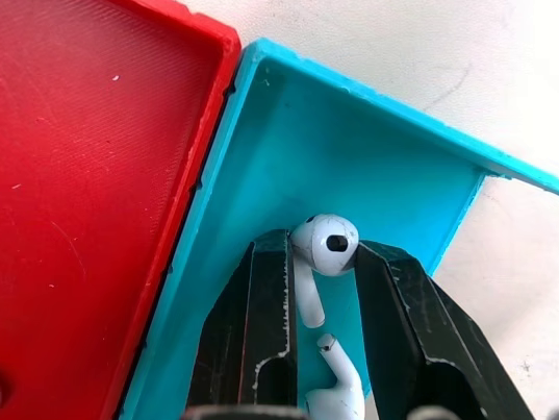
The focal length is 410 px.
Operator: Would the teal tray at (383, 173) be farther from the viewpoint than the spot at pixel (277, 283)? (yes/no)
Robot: yes
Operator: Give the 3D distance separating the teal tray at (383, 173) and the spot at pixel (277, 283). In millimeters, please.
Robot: Around 52 millimeters, point to point.
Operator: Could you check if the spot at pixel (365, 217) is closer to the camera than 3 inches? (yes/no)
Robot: no
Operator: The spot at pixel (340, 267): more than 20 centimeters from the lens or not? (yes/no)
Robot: no
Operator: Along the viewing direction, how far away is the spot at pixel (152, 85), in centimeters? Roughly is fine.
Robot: 9 centimeters or so.
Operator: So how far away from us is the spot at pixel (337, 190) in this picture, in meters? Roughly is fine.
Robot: Its depth is about 0.11 meters.
